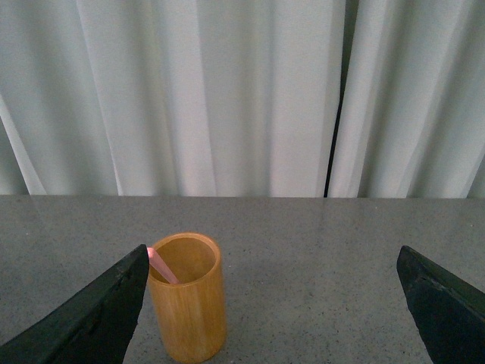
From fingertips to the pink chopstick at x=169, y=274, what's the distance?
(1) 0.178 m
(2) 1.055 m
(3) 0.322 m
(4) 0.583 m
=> 1
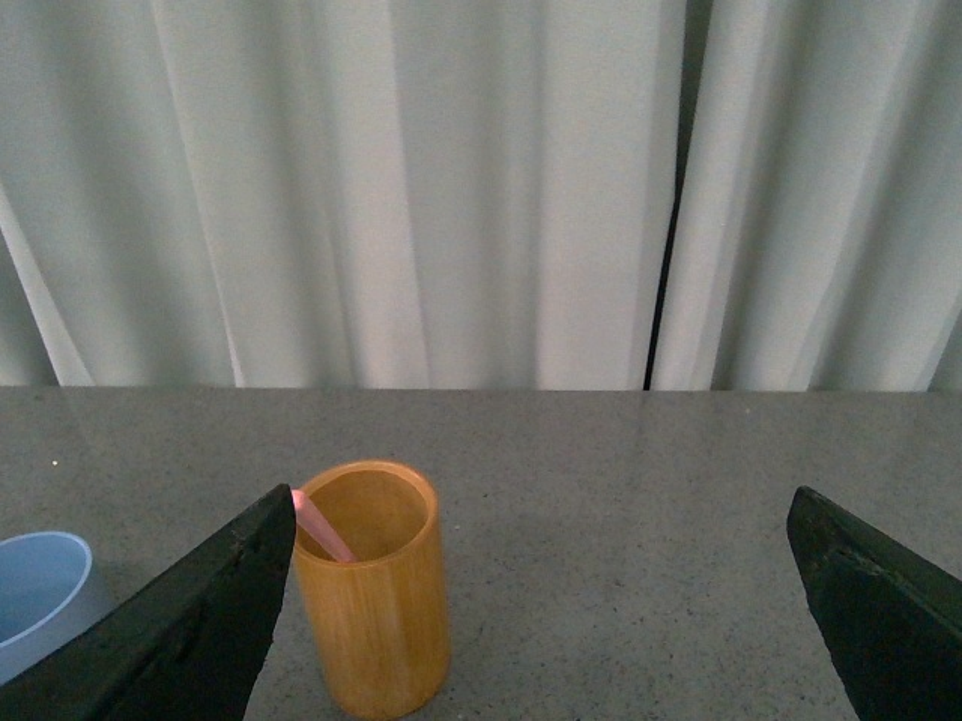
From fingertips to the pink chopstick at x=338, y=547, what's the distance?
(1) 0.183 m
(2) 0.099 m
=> 1
